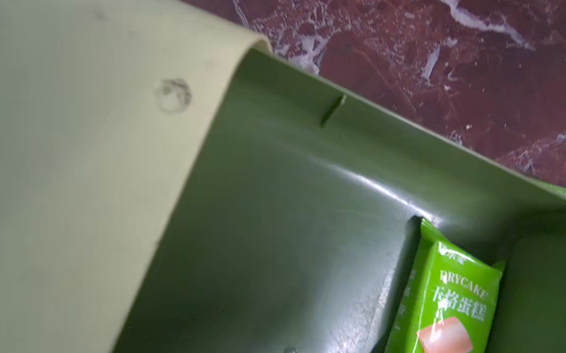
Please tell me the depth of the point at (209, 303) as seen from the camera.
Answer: 15.8cm.
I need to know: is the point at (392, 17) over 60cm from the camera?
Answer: No.
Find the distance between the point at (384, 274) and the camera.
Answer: 16.6cm.
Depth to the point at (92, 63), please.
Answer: 10.5cm.
